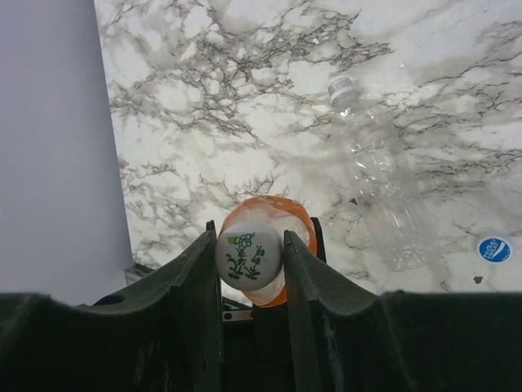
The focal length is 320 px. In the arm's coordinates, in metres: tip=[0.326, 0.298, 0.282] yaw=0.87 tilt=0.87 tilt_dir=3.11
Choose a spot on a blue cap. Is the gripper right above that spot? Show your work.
Blue cap: pixel (493, 249)
Spot straight below the gripper: (250, 240)
Gap right in the picture ≈ 0.095 m
Gap up in the picture ≈ -0.070 m
Picture right, in the arm's axes = (cos(yaw), sin(yaw)) = (cos(0.87), sin(0.87)) = (0.645, 0.764)
Picture up, in the arm's axes = (-sin(yaw), cos(yaw)) = (-0.764, 0.645)
Move = gap right × picture right + gap up × picture up = 0.095 × (0.645, 0.764) + (-0.070) × (-0.764, 0.645) = (0.115, 0.027) m
New position = tip + move = (0.326, 0.298) + (0.115, 0.027) = (0.441, 0.325) m
Distance to move = √(0.115² + 0.027²) = 0.118 m
Lined up (within 0.02 m)? 0.118 ≥ 0.02, so no
